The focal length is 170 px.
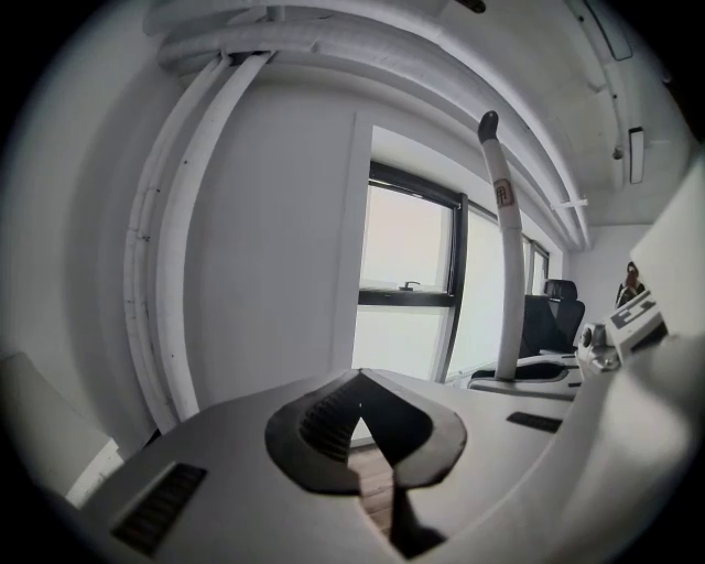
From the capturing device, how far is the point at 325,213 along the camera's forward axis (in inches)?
25.09

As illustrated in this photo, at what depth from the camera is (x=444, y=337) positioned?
1.223 metres

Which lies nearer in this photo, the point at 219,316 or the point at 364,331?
the point at 219,316

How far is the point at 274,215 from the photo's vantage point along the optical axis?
0.589 meters

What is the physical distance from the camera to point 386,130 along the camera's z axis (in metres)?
0.669

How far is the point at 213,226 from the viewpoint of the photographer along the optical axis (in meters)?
0.527

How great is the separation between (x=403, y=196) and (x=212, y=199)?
1115 mm

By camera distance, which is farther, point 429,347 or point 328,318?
point 429,347

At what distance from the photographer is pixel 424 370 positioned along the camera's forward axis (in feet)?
4.133

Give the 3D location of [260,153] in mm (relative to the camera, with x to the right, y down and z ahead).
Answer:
(-394, -549, 543)

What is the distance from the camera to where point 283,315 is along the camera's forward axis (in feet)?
2.060

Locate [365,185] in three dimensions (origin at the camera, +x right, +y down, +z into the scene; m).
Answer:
(0.049, -0.427, 0.665)

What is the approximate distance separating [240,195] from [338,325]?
669 millimetres

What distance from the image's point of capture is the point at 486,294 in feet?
4.569

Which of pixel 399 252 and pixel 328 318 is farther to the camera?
pixel 399 252

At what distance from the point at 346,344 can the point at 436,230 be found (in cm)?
107.0

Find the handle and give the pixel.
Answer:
[507,264]

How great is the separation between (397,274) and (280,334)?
0.816 m
